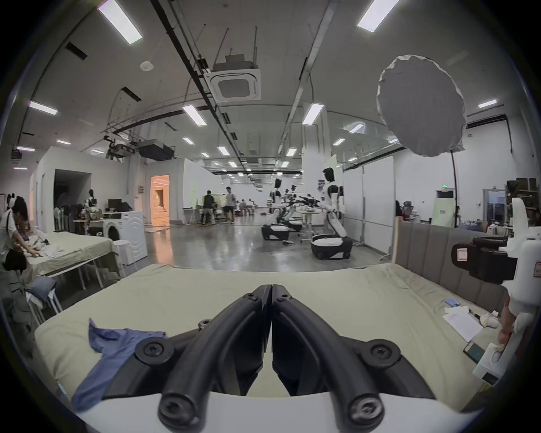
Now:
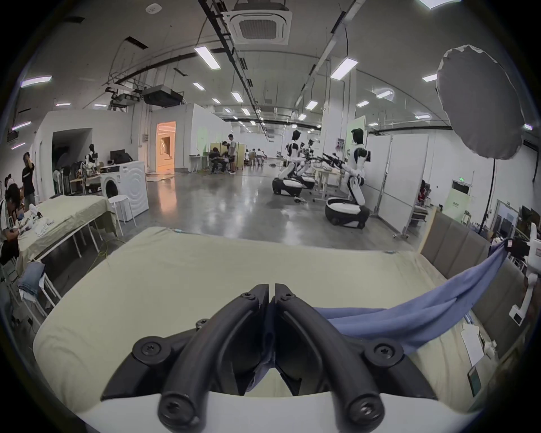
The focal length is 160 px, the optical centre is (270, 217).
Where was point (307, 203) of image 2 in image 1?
[295, 244]
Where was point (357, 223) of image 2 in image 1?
[342, 254]
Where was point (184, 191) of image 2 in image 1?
[180, 241]
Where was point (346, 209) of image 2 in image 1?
[329, 243]
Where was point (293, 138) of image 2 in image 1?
[276, 186]
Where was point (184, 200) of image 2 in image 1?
[180, 249]
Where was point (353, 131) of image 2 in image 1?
[324, 171]
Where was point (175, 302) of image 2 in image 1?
[174, 308]
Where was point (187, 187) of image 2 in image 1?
[182, 237]
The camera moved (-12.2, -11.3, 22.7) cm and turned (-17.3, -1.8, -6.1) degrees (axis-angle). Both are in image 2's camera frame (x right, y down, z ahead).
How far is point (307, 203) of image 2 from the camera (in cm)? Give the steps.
Same point in image 1: (295, 244)
Lens distortion: small
Without the rotation = (295, 244) rotated by (17.3, 1.8, 6.1) degrees = (300, 198)
Shift in x = 300 - 307 = -7 px, too small to triangulate
Depth ≈ 340.6 cm
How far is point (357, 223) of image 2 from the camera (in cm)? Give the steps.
Same point in image 1: (342, 254)
Lens distortion: too large to triangulate
Depth ≈ 229.6 cm
